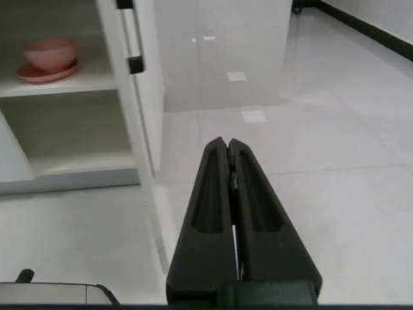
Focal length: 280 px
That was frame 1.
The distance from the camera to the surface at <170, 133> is 1.23 meters.
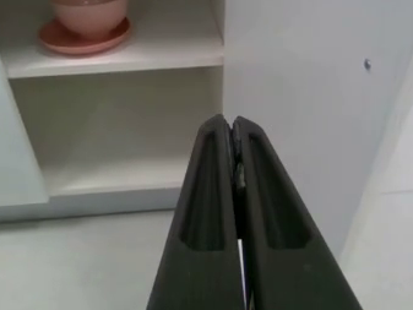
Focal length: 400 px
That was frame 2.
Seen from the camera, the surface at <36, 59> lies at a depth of 0.68 meters.
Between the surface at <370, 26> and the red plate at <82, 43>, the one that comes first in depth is the surface at <370, 26>.
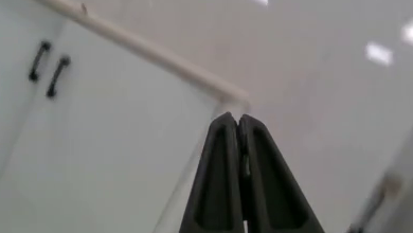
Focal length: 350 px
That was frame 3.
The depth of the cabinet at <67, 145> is 0.86 meters.
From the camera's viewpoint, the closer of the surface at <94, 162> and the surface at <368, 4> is the surface at <94, 162>.
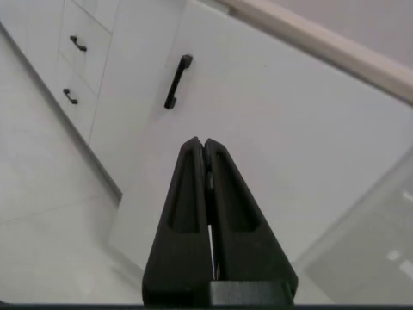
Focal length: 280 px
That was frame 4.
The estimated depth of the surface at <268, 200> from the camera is 0.56 meters.
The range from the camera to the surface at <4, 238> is 0.75 meters.
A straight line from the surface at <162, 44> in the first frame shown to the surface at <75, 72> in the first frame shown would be 0.54 meters long.
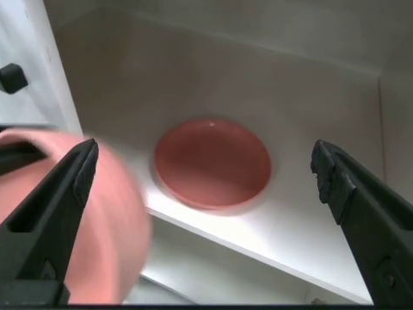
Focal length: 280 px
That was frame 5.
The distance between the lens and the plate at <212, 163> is 0.38 meters.
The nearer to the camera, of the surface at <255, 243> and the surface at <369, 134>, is the surface at <255, 243>.
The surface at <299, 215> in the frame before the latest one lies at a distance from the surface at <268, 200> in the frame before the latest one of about 0.07 meters.
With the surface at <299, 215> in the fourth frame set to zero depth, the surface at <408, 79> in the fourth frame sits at -0.12 meters.
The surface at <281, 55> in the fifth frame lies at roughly 0.58 meters from the camera.
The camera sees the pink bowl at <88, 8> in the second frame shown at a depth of 0.66 meters.
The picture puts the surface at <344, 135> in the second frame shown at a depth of 0.37 meters.
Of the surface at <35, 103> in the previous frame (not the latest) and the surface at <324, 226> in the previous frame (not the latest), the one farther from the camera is the surface at <35, 103> in the previous frame (not the latest).
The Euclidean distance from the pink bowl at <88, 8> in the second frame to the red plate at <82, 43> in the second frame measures 0.06 meters.
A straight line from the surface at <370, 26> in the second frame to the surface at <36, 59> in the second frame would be 0.57 meters long.
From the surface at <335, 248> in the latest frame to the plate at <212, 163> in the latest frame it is 0.18 meters.
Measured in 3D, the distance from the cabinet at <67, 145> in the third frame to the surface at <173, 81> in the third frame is 0.32 meters.
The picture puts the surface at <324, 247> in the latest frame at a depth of 0.33 meters.
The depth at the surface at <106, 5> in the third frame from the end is 1.49 meters.
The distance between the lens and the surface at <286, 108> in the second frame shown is 0.48 meters.
